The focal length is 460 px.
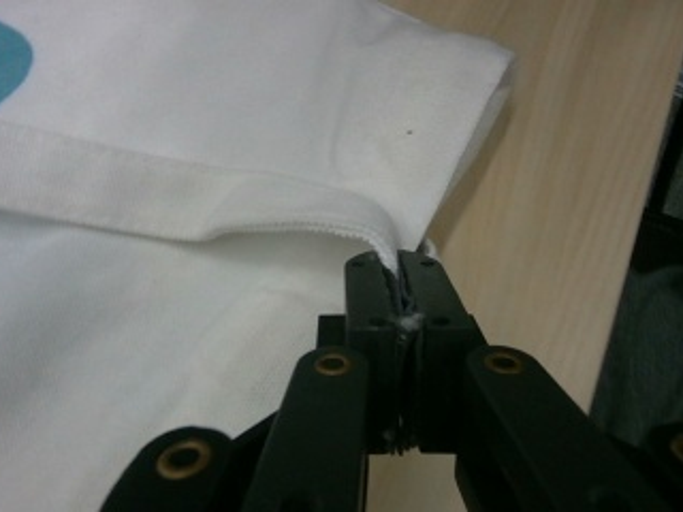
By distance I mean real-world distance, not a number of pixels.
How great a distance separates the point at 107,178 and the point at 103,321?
4.2 centimetres

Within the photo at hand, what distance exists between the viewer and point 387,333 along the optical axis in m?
0.077

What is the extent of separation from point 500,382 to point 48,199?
127mm

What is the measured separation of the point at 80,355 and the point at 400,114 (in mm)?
118

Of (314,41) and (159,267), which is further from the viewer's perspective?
(314,41)

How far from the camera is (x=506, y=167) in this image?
160mm

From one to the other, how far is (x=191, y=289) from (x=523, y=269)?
0.331ft

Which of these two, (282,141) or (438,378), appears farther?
(282,141)

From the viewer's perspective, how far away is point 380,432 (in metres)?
0.079

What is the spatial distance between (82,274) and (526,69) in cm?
16.9

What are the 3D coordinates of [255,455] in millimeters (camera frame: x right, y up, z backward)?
(-12, -27, -63)

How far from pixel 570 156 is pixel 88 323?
0.162 m

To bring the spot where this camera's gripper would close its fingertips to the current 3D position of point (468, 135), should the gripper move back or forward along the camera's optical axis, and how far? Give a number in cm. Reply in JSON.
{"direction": "forward", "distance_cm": 2.9}

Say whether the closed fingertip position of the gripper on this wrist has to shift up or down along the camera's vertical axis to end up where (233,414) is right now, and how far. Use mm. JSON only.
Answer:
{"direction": "down", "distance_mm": 28}

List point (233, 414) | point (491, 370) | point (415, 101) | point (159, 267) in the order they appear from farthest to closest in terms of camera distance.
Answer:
point (415, 101) > point (159, 267) > point (233, 414) > point (491, 370)

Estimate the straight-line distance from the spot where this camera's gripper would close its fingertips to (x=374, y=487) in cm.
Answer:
5.3

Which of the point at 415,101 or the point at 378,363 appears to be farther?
the point at 415,101

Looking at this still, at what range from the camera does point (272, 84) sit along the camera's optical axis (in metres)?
0.169

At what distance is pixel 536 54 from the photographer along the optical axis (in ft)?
0.593

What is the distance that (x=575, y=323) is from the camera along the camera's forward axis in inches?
5.54

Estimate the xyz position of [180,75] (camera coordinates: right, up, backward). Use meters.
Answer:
(-0.058, 0.065, -0.169)

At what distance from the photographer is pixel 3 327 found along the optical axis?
0.110 metres

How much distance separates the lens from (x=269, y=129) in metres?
0.162

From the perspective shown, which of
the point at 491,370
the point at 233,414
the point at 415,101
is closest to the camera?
the point at 491,370

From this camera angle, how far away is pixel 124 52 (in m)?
0.171

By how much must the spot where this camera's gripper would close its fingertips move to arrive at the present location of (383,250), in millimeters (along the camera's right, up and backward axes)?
(-3, 9, 4)

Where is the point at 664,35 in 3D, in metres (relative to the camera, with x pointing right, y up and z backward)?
(0.136, 0.093, -0.190)
